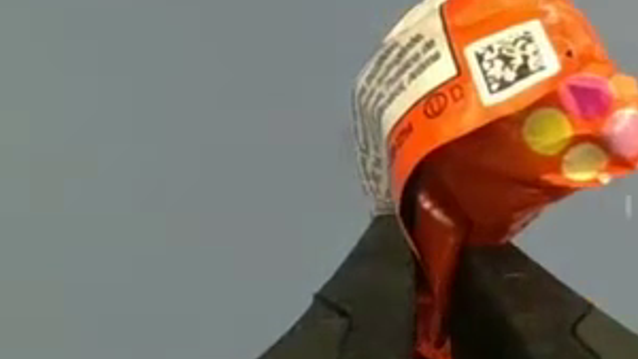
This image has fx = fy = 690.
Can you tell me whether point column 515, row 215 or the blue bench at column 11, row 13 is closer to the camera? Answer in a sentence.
Between point column 515, row 215 and the blue bench at column 11, row 13, the one more in the foreground is point column 515, row 215.
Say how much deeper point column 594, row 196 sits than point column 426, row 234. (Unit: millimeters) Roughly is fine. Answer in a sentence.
Point column 594, row 196 is more remote from the camera than point column 426, row 234 by 157 millimetres.
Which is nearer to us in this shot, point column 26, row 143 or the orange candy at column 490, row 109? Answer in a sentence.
Of the orange candy at column 490, row 109 and point column 26, row 143, the one nearer the lens is the orange candy at column 490, row 109.
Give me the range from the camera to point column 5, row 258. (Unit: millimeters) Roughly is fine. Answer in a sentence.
Point column 5, row 258 is at a depth of 242 millimetres.
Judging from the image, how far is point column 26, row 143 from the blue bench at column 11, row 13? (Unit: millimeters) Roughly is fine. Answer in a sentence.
The distance of point column 26, row 143 from the blue bench at column 11, row 13 is about 57 millimetres.
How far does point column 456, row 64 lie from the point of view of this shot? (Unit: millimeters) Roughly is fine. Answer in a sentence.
From the viewpoint of this photo, point column 456, row 64 is 82 millimetres away.
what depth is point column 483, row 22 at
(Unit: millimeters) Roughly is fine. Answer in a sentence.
The z-distance from the camera to point column 483, row 22 is 83 millimetres.
